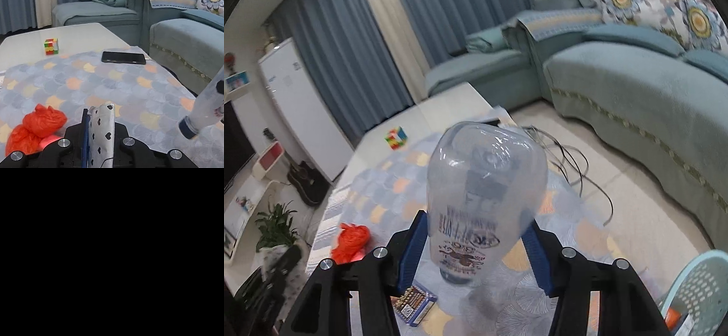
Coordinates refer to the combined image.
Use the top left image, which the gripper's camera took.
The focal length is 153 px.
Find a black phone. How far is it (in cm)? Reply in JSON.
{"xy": [123, 57], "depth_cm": 56.5}
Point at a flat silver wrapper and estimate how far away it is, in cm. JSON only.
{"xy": [100, 161], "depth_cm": 7.2}
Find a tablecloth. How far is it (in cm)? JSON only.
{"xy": [120, 84], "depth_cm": 43.9}
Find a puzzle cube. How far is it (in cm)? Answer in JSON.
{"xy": [51, 46], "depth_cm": 62.5}
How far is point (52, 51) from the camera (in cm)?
63.8
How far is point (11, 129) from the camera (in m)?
0.300
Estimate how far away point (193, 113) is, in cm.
19.9
